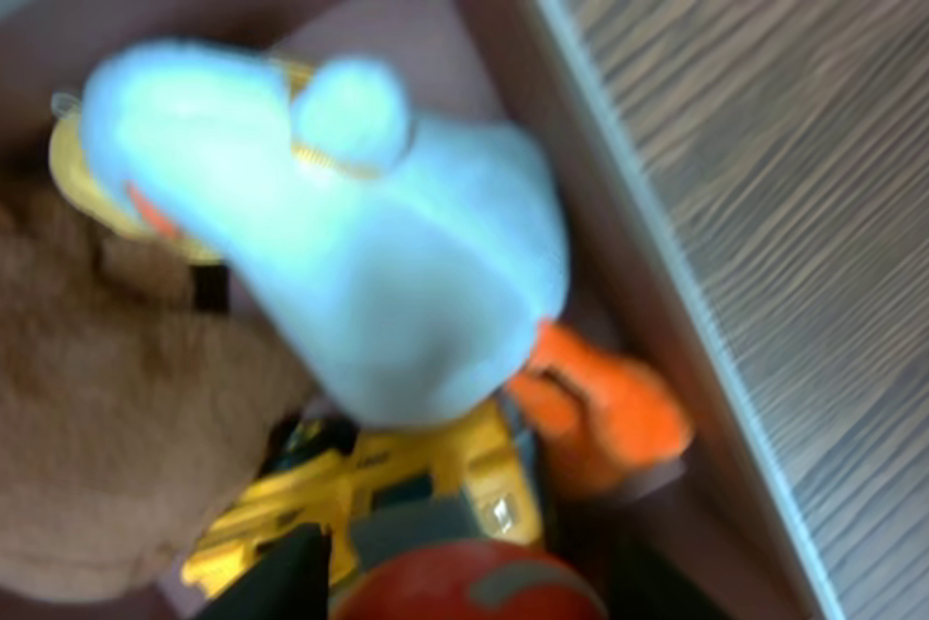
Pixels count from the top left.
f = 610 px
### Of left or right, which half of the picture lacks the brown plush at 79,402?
right

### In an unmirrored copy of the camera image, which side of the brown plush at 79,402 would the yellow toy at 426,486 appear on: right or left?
right

